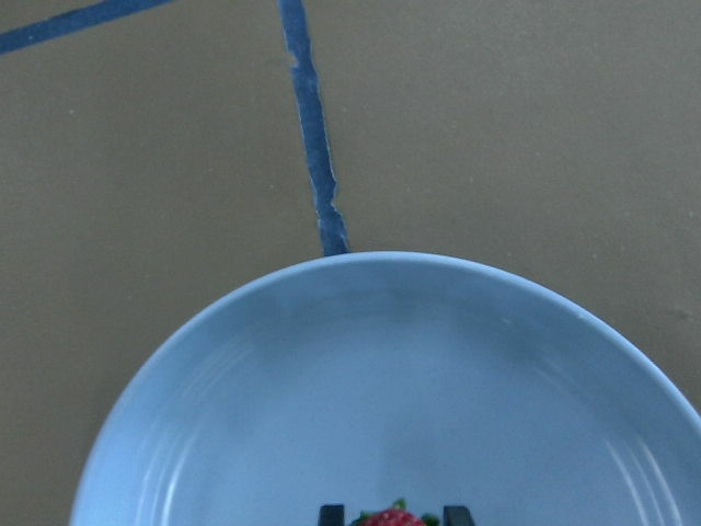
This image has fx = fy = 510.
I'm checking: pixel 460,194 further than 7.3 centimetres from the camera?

yes

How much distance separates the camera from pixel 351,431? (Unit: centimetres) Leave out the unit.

16.8

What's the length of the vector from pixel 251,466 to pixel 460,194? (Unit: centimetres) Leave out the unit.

11.8

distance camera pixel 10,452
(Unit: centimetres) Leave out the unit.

19.4

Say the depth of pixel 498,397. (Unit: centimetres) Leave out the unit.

16.1

